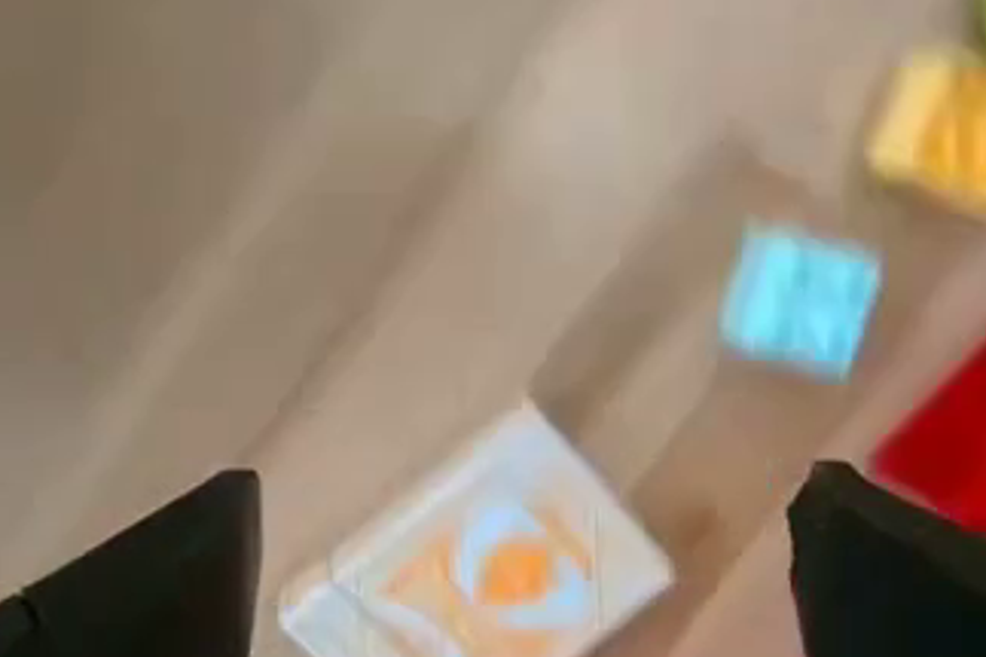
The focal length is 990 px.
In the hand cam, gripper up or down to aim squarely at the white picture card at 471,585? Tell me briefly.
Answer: Down, in its own frame.
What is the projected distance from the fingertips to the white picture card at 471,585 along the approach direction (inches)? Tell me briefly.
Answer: Something like 5.3 inches.
